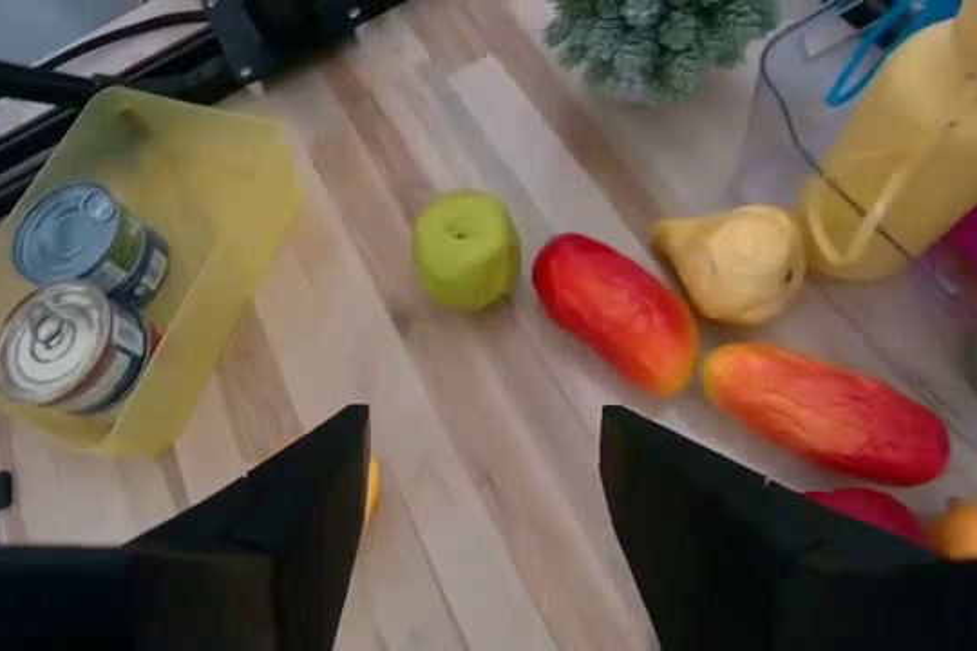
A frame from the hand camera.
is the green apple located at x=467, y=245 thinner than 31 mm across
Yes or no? no
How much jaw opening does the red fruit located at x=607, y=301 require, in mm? Just about 55 mm.
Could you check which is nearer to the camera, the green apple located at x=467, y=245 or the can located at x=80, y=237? The green apple is closest.
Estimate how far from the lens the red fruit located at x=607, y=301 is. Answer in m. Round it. About 0.34 m from the camera.
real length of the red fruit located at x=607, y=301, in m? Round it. Probably 0.11 m.
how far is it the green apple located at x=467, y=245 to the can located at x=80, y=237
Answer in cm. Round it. Just about 27 cm.
